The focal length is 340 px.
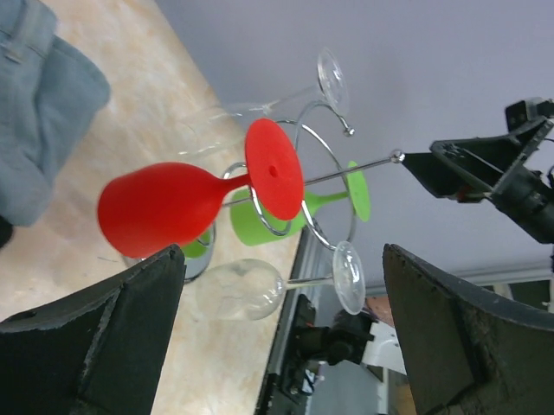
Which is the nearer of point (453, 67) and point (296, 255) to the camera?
point (453, 67)

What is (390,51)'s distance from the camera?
559 mm

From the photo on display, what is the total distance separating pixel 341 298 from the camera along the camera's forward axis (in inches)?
11.69

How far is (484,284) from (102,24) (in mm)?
949

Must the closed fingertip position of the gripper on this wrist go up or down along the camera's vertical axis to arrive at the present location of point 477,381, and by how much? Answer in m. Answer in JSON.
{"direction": "down", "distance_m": 0.020}

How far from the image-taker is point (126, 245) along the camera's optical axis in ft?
0.968

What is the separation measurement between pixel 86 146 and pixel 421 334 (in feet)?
1.299

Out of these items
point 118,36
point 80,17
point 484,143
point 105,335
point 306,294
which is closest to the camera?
point 105,335

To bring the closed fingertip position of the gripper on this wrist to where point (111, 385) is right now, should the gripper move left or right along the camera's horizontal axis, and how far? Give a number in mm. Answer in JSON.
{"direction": "left", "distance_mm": 45}

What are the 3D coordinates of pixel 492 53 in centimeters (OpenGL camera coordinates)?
(33.1, 24.4, -52.5)

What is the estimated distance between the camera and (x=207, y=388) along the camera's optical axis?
0.450m

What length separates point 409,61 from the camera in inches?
22.14

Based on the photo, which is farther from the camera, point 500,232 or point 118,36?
point 500,232

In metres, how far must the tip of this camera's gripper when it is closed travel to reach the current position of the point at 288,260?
0.576

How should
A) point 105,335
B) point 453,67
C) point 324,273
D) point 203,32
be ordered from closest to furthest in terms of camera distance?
point 105,335 < point 453,67 < point 203,32 < point 324,273

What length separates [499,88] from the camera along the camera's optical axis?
1.826 ft

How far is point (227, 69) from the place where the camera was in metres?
0.640

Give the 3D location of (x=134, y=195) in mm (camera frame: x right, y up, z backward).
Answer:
(-121, 10, -278)

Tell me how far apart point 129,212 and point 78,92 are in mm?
150

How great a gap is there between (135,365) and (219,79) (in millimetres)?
610

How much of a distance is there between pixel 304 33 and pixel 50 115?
0.418 meters

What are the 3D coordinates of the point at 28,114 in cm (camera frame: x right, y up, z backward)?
(-22.2, 8.2, -29.5)

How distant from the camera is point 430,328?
9.9cm

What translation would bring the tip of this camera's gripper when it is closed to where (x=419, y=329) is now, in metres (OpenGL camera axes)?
(0.043, -0.020, 0.041)

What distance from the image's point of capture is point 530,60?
20.46 inches

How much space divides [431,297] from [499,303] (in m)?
0.020

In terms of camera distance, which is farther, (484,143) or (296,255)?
(296,255)
